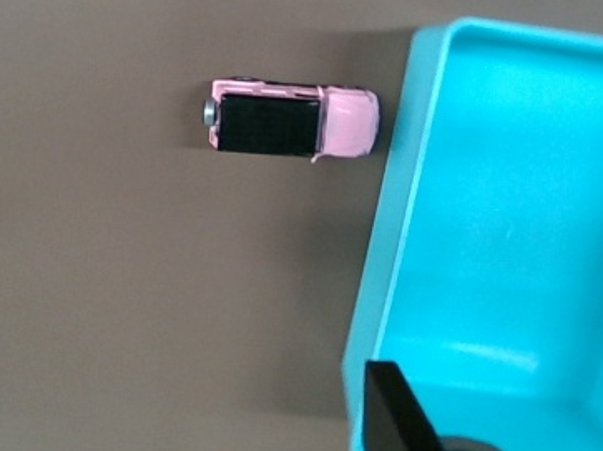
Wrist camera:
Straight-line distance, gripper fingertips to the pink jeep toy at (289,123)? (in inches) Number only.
12.1
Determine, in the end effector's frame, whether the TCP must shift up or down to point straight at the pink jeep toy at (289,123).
up
